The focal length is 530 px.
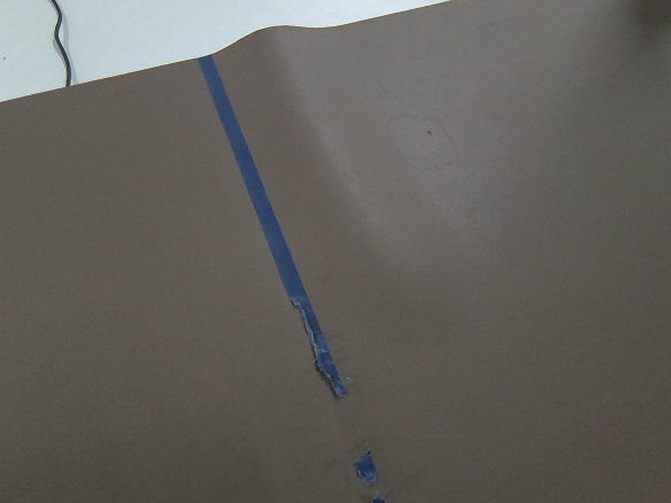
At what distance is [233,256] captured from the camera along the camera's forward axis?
305 mm

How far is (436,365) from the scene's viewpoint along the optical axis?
0.911ft

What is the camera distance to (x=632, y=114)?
14.58 inches

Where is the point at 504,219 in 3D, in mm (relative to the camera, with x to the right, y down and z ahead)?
(103, -19, 324)

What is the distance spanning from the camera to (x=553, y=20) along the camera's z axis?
0.42 m

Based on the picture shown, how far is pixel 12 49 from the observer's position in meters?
0.52

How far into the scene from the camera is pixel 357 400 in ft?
0.88

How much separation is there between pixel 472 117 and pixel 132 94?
23.0cm

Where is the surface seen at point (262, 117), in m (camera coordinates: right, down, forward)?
(-0.048, -0.089, 0.356)

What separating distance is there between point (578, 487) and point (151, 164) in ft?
0.97

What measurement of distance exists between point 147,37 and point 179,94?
8.66 inches

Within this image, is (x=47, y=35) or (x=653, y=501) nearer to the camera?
(x=653, y=501)

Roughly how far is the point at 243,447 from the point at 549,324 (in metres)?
0.17

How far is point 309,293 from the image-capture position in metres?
0.29

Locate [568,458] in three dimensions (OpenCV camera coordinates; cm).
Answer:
(11.3, 10.1, 25.7)

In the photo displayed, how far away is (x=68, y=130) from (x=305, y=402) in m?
0.23

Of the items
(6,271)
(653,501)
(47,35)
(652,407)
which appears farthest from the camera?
(47,35)

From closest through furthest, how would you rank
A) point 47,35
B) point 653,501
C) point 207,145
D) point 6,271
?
point 653,501, point 6,271, point 207,145, point 47,35

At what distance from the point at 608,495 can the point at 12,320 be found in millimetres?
311

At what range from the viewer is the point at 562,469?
25.4cm

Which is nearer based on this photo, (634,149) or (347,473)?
(347,473)

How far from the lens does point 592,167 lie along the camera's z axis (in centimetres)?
34.6

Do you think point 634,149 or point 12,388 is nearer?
point 12,388
